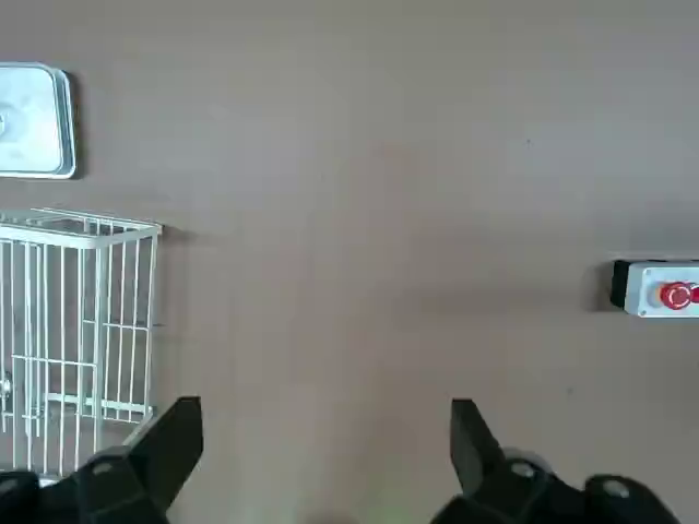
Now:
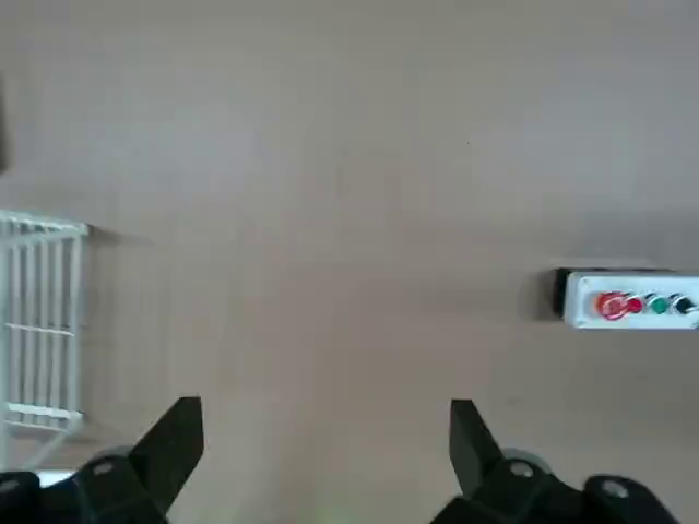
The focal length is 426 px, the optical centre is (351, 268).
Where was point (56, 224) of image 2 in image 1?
[134, 224]
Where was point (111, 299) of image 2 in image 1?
[185, 296]
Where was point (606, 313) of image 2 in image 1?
[670, 303]
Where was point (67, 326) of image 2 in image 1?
[143, 323]
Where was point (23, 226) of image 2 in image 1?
[104, 227]
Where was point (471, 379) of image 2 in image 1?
[531, 369]
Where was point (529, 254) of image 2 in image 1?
[588, 247]
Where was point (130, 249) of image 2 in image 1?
[204, 248]
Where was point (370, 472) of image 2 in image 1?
[432, 461]
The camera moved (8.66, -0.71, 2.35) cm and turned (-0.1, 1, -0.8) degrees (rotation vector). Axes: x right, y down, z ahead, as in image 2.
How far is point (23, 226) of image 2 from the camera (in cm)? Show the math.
In image 1: (104, 227)
Lens distortion: small
With the camera's turn undone = (104, 227) rotated by (0.1, -1, 0.8) degrees = (95, 222)
Parallax in x = 95 - 23 = 72 px
Pixels from centre = 95 - 351 = -256 px
Depth = (focal length × move right - pixels from centre × move ahead) / parallax = (426 × 8.66 - (-256) × 2.35) / 72 = (3689.16 - (-601.6)) / 72 = 4290.76 / 72 = 59.6 cm
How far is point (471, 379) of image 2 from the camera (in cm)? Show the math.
In image 1: (531, 369)
Lens distortion: small
With the camera's turn undone = (531, 369) rotated by (0.1, -1, 0.8) degrees = (521, 370)
Parallax in x = 521 - 471 = 50 px
Pixels from centre = 521 - 351 = 170 px
Depth = (focal length × move right - pixels from centre × move ahead) / parallax = (426 × 8.66 - 170 × 2.35) / 50 = (3689.16 - 399.5) / 50 = 3289.66 / 50 = 65.8 cm
